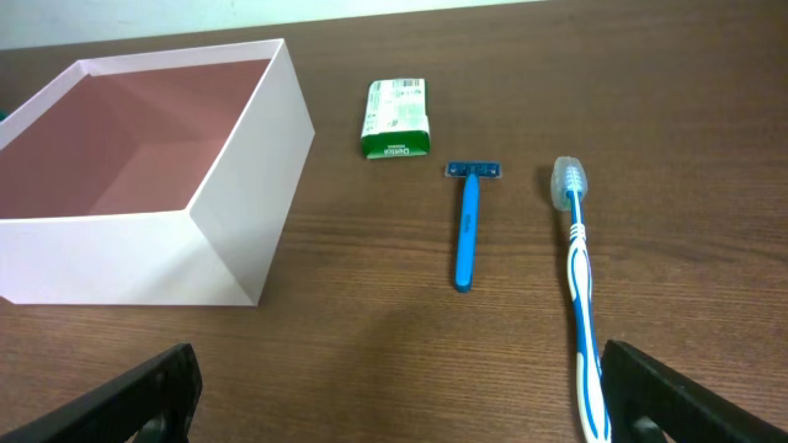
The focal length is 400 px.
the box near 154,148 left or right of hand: Left
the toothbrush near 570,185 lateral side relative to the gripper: Right
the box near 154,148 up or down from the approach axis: Down
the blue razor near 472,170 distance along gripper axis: 8.9 inches
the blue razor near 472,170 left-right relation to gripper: Right
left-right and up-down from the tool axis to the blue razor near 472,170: 2.4 inches to the right; 0.9 inches down
